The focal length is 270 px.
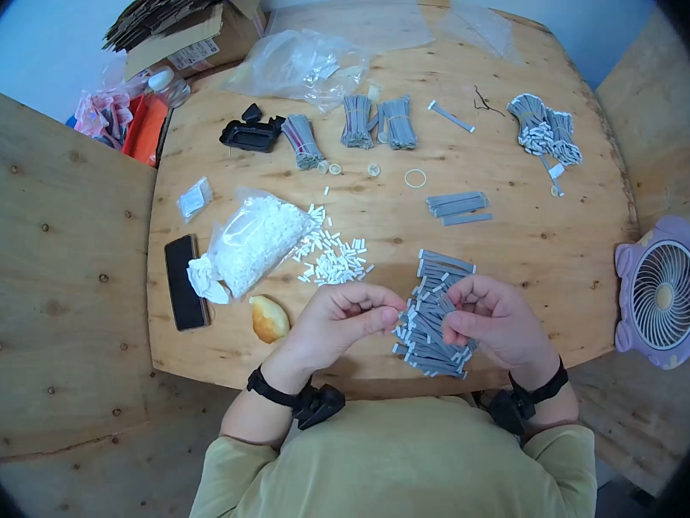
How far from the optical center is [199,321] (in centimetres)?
38.2

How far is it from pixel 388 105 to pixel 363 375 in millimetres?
420

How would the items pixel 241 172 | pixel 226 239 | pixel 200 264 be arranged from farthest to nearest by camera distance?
pixel 241 172
pixel 200 264
pixel 226 239

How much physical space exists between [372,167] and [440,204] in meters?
0.117

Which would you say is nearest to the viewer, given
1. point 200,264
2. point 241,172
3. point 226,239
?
point 226,239

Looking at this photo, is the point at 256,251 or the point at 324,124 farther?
the point at 324,124

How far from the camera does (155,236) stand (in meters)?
0.438

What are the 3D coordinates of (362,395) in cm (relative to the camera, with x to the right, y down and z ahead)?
(2.7, 19.9, 35.1)

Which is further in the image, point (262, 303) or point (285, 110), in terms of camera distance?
point (285, 110)

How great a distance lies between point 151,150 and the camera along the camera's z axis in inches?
17.78

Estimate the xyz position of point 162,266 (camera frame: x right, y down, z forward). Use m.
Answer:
(-0.355, 0.017, 0.429)

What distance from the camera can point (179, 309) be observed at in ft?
1.292

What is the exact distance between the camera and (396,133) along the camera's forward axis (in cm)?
36.3

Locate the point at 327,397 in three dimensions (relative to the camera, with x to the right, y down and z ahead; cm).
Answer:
(-1.8, 15.3, 26.4)

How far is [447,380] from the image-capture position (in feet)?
1.140

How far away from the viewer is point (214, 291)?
1.270 ft

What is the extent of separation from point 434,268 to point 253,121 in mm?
401

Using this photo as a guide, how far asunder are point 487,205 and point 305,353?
0.334m

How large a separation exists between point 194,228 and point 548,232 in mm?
620

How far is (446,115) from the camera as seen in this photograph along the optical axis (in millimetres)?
388

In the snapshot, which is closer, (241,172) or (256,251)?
(256,251)

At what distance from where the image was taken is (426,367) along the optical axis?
345mm

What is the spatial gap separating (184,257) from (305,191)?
24.1 cm
